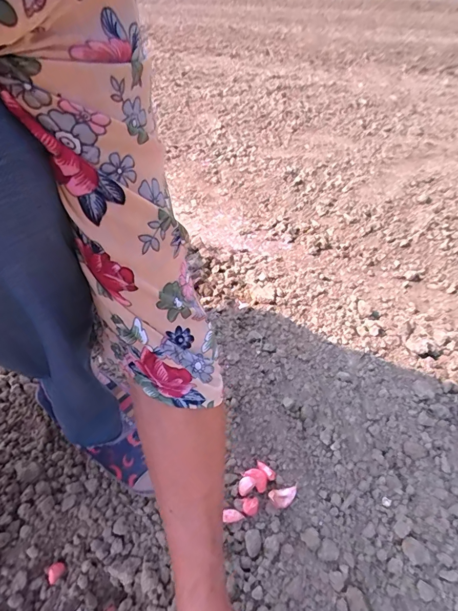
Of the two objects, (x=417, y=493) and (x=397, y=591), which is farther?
(x=417, y=493)

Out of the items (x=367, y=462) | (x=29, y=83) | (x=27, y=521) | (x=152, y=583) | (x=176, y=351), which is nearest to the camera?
(x=29, y=83)

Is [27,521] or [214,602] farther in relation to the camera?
[27,521]

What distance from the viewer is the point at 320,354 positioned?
58.1 centimetres

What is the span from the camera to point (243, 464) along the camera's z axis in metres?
0.453

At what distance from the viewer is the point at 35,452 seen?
0.466 metres

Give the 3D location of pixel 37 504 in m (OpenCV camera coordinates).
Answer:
(-0.211, 0.218, 0.412)

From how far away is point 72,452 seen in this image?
1.526 feet

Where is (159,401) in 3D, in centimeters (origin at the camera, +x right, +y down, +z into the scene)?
(-4.9, 6.8, 26.6)

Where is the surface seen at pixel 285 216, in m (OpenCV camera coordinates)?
(0.150, -0.239, 1.003)

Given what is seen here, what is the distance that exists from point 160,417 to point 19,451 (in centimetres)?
30.6

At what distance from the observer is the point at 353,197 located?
3.271ft

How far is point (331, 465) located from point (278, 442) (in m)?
0.068

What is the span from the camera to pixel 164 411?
26.7cm

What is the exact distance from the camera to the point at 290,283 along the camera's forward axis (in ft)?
2.408

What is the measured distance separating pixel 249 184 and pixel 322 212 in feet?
0.831

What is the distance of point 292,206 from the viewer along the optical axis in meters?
1.009

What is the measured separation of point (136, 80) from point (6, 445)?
0.471m

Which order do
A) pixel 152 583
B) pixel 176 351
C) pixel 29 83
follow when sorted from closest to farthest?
pixel 29 83
pixel 176 351
pixel 152 583

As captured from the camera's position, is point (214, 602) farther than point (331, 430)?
No

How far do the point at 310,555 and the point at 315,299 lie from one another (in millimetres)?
413

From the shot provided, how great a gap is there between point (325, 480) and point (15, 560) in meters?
0.339

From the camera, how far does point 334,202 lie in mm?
978
